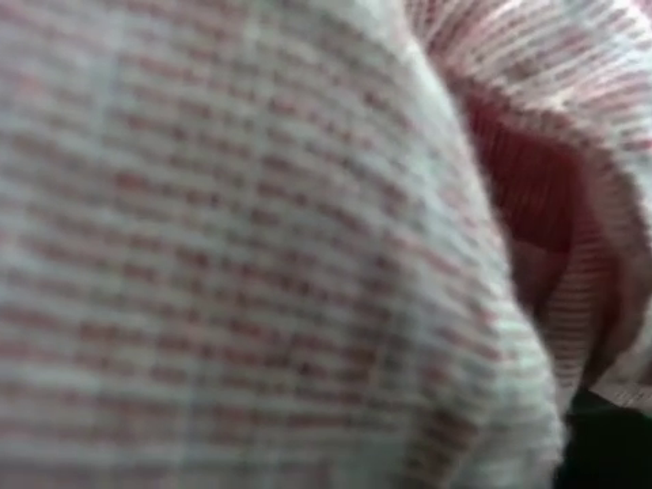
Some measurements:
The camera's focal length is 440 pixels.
Input: How far is it from the spot at pixel (127, 462) over to the spot at pixel (155, 433) in centimeters?
Output: Approximately 0.4 centimetres
Input: How far back from the lens is the spot at pixel (110, 442) in centimeters?
Output: Approximately 3.4 centimetres
Input: What's the z-distance of the spot at pixel (127, 462) from the camera in centimeters?
Output: Approximately 3.5 centimetres
Input: So how far away from us is the spot at pixel (318, 438) in this picture in centimeters?
Output: Approximately 5.3 centimetres
